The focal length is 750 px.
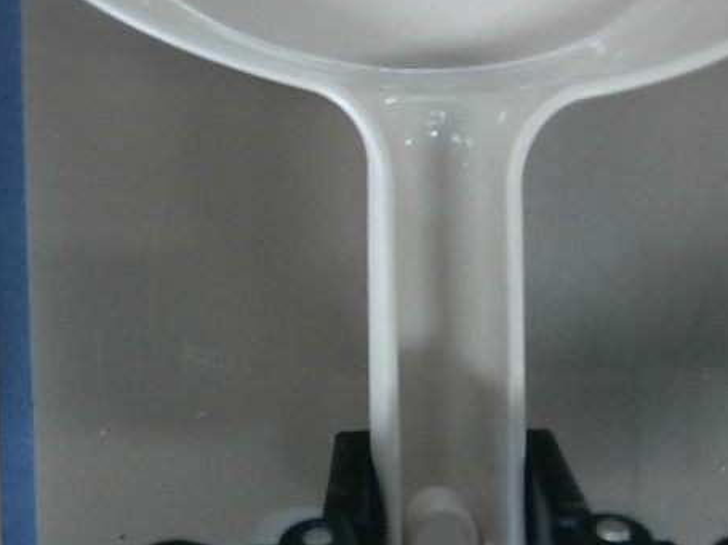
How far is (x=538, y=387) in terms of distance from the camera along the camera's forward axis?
0.230 metres

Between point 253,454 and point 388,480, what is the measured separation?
9.2 centimetres

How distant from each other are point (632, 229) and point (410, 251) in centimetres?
10.7

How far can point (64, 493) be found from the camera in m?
0.221

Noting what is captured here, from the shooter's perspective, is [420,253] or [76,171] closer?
[420,253]

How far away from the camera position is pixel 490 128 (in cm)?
15.3

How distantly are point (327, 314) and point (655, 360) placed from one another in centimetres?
10.5

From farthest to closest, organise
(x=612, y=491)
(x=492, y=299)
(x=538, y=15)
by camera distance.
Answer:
(x=612, y=491)
(x=538, y=15)
(x=492, y=299)

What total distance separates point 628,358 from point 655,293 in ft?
0.073

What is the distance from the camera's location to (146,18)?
165 mm

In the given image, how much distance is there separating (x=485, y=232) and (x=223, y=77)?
0.102 metres

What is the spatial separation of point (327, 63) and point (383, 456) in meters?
0.106

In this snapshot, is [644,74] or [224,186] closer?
[644,74]

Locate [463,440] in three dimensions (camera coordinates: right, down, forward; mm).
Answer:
(20, 34, 150)

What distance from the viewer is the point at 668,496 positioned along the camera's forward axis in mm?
238

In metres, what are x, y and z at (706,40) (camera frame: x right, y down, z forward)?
(0.076, -0.052, 0.165)

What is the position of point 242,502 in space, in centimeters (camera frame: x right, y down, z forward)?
(-3.7, 7.0, 22.6)

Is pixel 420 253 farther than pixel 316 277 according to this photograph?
No

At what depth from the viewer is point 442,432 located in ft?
0.493

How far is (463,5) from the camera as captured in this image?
8.01 inches

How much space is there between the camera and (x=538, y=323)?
229mm

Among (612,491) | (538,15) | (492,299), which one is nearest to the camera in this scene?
(492,299)

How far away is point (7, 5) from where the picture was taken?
0.208 metres
